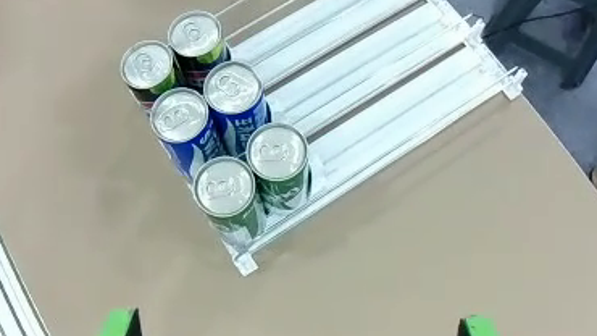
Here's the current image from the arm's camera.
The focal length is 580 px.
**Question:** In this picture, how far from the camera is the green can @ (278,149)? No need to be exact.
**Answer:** 0.48m

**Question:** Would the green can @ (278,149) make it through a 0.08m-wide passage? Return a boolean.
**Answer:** true

